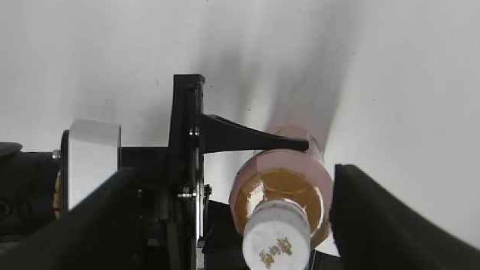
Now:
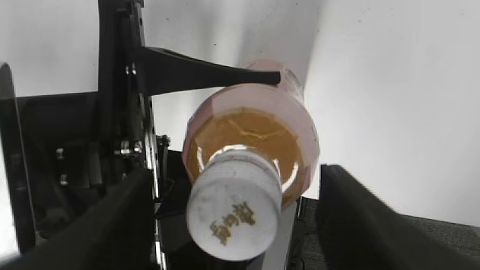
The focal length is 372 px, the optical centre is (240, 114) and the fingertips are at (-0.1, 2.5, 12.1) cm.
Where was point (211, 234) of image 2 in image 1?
[260, 260]
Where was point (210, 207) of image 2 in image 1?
[261, 239]
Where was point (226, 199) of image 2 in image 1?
[272, 234]
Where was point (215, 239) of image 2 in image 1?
[262, 263]
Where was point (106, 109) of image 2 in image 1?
[173, 161]
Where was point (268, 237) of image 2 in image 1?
[301, 265]
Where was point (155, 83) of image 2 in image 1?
[212, 143]
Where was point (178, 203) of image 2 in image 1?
[219, 242]
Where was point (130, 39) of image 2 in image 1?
[194, 108]
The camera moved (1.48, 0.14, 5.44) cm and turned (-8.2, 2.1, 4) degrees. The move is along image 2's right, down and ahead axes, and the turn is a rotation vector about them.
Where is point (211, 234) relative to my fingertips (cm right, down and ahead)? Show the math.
In image 1: (260, 260)
Lens distortion: small
With the camera's turn undone = (260, 260) rotated by (8.2, -2.1, -4) degrees = (254, 200)
Parallax in x = 254 − 211 = 43 px
Pixels from centre = 254 − 240 = 14 px
Depth = (focal length × move right − pixels from centre × move ahead) ÷ parallax = (372 × 1.48 − 14 × 5.44) ÷ 43 = (550.56 − 76.16) ÷ 43 = 474.4 ÷ 43 = 11.0 cm
Right of the camera = (x − centre x) × depth ÷ focal length = (211 − 240) × 11.0 ÷ 372 = -0.9 cm
Down from the camera = (y − centre y) × depth ÷ focal length = (234 − 114) × 11.0 ÷ 372 = 3.5 cm
Offset = (right, down, depth) − fingertips = (-0.9, 3.5, 11.0) − (-0.1, 2.5, 12.1) = (-0.8, 1.0, -1.1) cm
Would closing now pinch that exact spot? yes
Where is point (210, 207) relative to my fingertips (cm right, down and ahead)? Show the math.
In image 1: (261, 239)
Lens distortion: small
With the camera's turn undone = (261, 239) rotated by (8.2, -2.1, -4) degrees = (253, 181)
Parallax in x = 253 − 210 = 43 px
Pixels from centre = 253 − 240 = 13 px
Depth = (focal length × move right − pixels from centre × move ahead) ÷ parallax = (372 × 1.48 − 13 × 5.44) ÷ 43 = (550.56 − 70.72) ÷ 43 = 479.84 ÷ 43 = 11.2 cm
Right of the camera = (x − centre x) × depth ÷ focal length = (210 − 240) × 11.2 ÷ 372 = -0.9 cm
Down from the camera = (y − centre y) × depth ÷ focal length = (207 − 114) × 11.2 ÷ 372 = 2.8 cm
Offset = (right, down, depth) − fingertips = (-0.9, 2.8, 11.2) − (-0.1, 2.5, 12.1) = (-0.8, 0.3, -0.9) cm
Would closing now pinch that exact spot? yes
